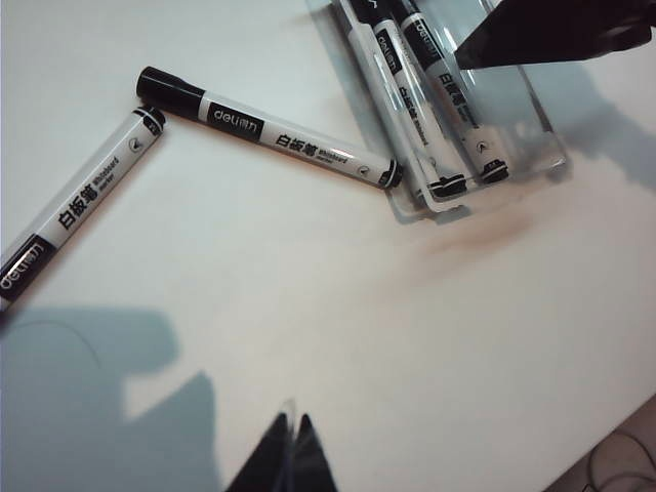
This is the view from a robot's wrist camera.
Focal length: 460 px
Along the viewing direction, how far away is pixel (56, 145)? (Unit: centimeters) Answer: 22.3cm
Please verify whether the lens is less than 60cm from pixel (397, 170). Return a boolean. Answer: true
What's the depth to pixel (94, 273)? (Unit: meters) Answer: 0.213m
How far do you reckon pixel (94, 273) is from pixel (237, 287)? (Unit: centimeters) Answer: 6.4cm
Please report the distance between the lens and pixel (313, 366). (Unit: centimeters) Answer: 22.8cm
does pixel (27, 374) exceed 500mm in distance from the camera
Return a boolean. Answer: false
